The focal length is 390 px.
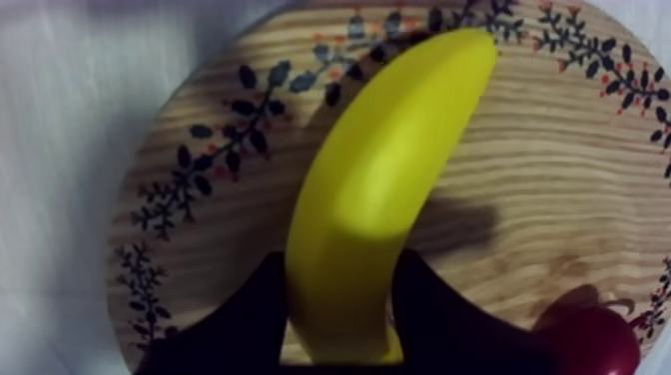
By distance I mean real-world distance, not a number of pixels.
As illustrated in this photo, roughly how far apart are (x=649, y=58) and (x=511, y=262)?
0.112m

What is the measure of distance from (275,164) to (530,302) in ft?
0.460

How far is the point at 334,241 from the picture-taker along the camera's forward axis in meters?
0.101

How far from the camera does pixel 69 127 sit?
131mm

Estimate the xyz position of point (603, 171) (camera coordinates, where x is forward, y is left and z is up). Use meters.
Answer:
(0.141, -0.119, 0.009)

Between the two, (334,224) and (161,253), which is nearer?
(334,224)

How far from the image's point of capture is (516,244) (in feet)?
0.508

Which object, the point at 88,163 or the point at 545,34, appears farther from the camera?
the point at 88,163

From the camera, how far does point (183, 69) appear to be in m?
0.127

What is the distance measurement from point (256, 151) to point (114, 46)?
7.1cm

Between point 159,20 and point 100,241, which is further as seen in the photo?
point 100,241

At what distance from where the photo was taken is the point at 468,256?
15.5cm

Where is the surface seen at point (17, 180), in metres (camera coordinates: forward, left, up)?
(0.137, 0.150, 0.005)

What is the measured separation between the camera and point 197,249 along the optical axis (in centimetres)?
14.0

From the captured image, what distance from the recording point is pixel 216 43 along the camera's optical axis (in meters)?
0.125

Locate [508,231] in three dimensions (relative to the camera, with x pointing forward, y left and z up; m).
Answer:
(0.152, -0.074, -0.018)

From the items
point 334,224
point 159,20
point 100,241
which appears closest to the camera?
point 334,224

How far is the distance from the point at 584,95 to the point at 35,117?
227 mm

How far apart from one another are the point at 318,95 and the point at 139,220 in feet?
0.264

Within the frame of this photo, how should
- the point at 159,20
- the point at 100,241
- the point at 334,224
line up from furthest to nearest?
the point at 100,241
the point at 159,20
the point at 334,224

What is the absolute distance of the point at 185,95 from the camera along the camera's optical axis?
4.50 inches

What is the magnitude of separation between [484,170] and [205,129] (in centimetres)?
10.2

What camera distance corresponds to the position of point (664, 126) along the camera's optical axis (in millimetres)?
129
